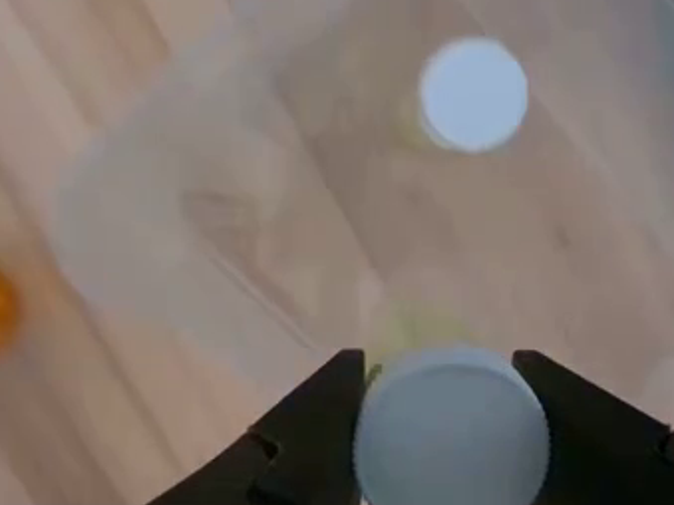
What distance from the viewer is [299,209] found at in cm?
22.4

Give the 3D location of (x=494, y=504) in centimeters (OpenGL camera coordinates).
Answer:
(2.1, -3.4, -8.5)

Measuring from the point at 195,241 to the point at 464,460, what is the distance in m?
0.16

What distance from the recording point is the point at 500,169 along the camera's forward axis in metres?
0.23

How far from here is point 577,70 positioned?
0.722ft

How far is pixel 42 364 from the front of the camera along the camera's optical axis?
22.9cm

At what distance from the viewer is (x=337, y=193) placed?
0.734 feet

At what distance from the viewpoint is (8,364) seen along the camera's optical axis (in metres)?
0.23

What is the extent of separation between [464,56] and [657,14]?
0.354ft

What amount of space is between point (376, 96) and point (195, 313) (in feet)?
0.32

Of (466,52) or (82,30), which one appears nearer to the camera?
(466,52)

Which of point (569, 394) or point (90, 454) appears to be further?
point (90, 454)

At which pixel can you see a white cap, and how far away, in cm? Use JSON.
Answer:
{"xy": [448, 444], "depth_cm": 8.4}

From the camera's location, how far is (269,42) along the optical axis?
21.5 centimetres

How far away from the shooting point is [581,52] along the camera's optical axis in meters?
0.22

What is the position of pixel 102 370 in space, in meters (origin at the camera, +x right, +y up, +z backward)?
(-0.081, -0.041, -0.230)

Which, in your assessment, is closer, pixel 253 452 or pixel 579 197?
pixel 253 452

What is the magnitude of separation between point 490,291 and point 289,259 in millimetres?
73
